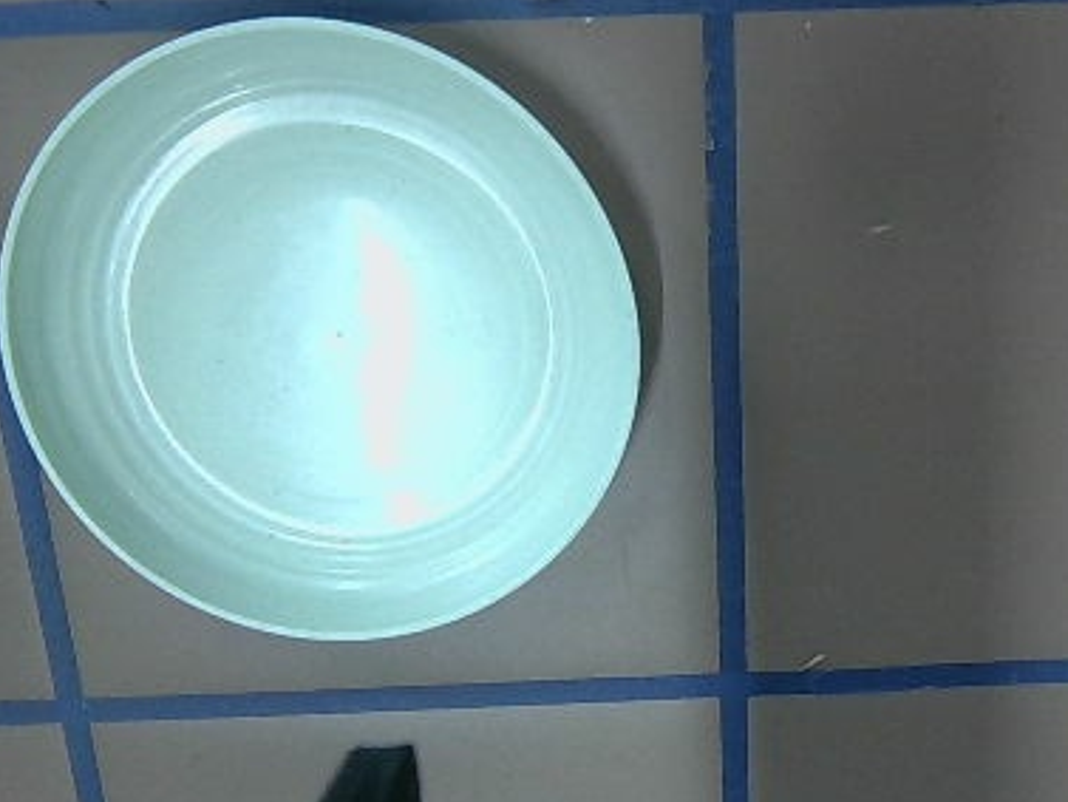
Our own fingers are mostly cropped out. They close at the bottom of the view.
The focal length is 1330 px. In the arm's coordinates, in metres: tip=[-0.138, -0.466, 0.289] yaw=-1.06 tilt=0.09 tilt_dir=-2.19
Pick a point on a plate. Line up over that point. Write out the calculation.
Plate: at (318, 310)
Going straight down, the gripper lands at: (738, 309)
Offset right in the picture ≈ -0.137 m
Offset up in the picture ≈ 0.005 m
Picture right, in the arm's axes = (cos(yaw), sin(yaw)) = (cos(-1.06), sin(-1.06)) = (0.489, -0.872)
Picture up, in the arm's axes = (-sin(yaw), cos(yaw)) = (0.872, 0.489)
Move = offset right × picture right + offset up × picture up = -0.137 × (0.489, -0.872) + 0.005 × (0.872, 0.489) = (-0.063, 0.122) m
Goal = tip + move = (-0.138, -0.466) + (-0.063, 0.122) = (-0.201, -0.344) m
Length of the move = √((-0.063)² + 0.122²) = 0.137 m
Lined up to begin with (within 0.02 m)? 0.137 ≥ 0.02, so no
